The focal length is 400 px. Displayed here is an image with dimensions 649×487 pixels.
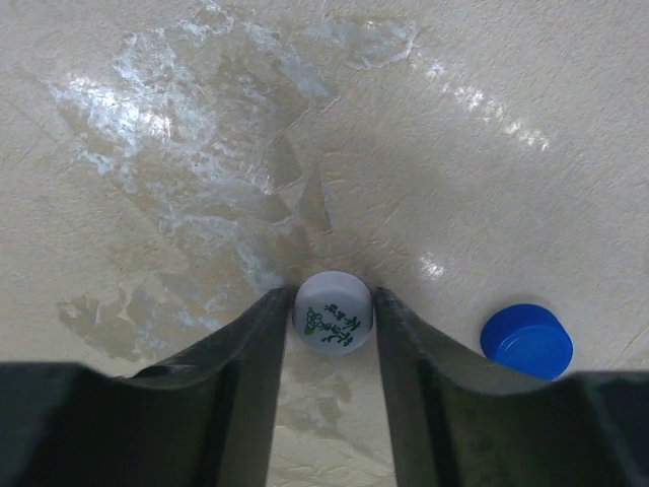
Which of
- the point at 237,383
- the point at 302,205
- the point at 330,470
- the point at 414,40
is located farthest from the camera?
the point at 330,470

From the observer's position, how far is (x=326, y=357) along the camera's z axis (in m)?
0.164

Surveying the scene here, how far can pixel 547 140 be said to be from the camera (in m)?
0.126

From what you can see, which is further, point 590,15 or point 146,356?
point 146,356

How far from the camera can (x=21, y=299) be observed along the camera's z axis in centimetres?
16.1

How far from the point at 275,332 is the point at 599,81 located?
12.4 centimetres

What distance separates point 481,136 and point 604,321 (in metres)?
0.089

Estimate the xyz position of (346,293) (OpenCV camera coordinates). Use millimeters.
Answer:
(5, 15, 139)

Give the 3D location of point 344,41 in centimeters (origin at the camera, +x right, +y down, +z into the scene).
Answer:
(0.3, -6.2, 11.8)

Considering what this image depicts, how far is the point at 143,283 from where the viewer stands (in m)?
0.155

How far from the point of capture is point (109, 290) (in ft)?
0.516

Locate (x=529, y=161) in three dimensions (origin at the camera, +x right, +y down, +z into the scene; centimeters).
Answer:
(6.4, -2.9, 12.9)

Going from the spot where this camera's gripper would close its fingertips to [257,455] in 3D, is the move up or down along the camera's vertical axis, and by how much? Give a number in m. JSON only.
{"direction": "down", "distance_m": 0.031}

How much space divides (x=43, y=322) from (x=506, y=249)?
187 mm

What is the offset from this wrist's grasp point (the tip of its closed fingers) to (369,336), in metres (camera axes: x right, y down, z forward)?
(0.016, 0.017, 0.010)

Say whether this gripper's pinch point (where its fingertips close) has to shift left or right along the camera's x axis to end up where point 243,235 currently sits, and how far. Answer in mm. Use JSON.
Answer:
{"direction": "left", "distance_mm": 31}

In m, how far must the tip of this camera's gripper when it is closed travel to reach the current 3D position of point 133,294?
0.078

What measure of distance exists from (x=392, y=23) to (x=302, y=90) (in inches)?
1.29

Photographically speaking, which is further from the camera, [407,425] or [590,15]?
[590,15]

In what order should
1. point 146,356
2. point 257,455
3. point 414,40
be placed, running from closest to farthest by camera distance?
point 257,455 → point 414,40 → point 146,356

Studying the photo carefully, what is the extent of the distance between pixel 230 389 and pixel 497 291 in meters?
0.112

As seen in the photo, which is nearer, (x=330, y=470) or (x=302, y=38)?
(x=302, y=38)

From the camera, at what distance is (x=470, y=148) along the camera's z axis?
12.8 cm

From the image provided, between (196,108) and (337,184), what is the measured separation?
5.2cm

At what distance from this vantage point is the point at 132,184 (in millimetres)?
139

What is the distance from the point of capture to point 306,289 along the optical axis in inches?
5.67

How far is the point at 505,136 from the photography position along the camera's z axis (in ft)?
0.414
